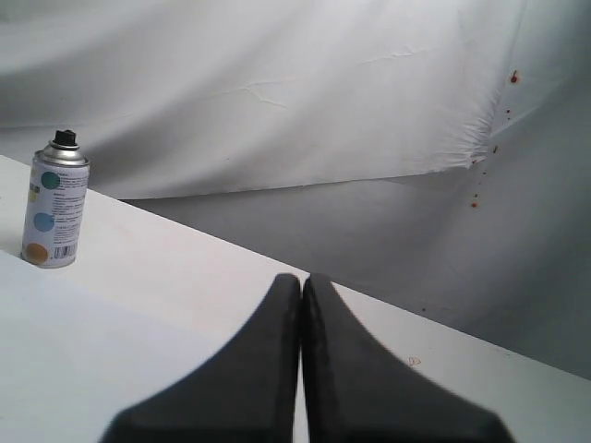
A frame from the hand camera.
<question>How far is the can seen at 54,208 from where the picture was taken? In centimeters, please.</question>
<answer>50.9 centimeters.</answer>
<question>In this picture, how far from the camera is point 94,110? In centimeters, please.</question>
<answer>107.1 centimeters.</answer>
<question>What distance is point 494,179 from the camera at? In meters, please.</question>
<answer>0.879 meters.</answer>
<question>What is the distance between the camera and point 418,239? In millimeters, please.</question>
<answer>946 millimeters.</answer>
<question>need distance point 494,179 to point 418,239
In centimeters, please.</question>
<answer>18.7 centimeters.</answer>
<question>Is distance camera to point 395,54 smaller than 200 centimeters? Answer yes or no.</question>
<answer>Yes.</answer>
